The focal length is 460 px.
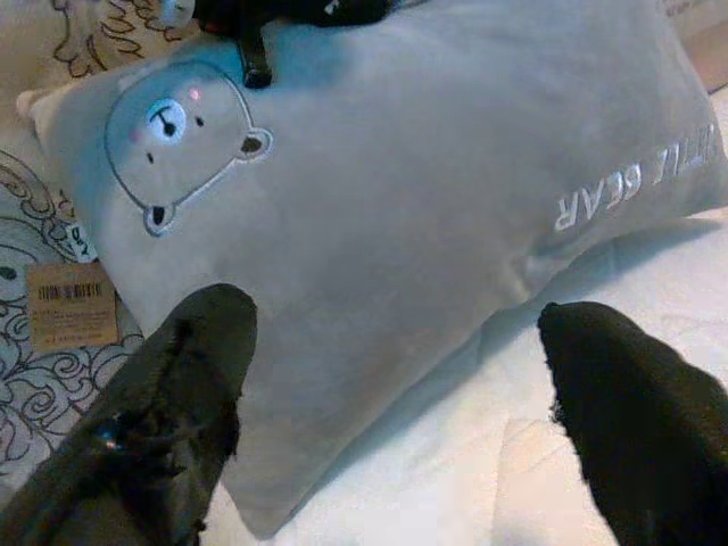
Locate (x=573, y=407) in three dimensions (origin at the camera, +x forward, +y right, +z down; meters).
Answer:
(0.090, 0.041, 0.027)

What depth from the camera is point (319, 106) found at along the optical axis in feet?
0.741

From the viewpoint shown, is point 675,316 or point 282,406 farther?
point 675,316

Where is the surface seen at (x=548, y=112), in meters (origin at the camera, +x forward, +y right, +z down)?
(0.251, 0.102, -0.086)

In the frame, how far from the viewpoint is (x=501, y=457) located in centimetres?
24.0

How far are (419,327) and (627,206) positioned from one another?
0.530 ft

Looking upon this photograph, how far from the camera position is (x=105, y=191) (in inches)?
9.57

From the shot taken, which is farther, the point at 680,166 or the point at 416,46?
the point at 680,166

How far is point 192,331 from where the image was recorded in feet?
0.250

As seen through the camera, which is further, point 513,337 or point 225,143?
point 513,337

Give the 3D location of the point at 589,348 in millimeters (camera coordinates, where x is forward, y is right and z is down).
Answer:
(85, 42, 15)

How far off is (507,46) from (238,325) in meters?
0.227

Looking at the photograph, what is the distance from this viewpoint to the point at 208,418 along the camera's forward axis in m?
0.071

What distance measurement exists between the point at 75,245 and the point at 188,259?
11.3 centimetres

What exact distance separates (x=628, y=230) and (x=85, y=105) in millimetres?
345

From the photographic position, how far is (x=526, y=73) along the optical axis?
247 mm

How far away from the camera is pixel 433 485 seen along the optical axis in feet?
0.775

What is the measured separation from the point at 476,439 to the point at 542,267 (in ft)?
0.356

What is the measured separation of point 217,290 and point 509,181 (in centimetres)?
19.2

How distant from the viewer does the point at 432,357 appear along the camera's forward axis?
0.256m

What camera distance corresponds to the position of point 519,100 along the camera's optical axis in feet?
0.806
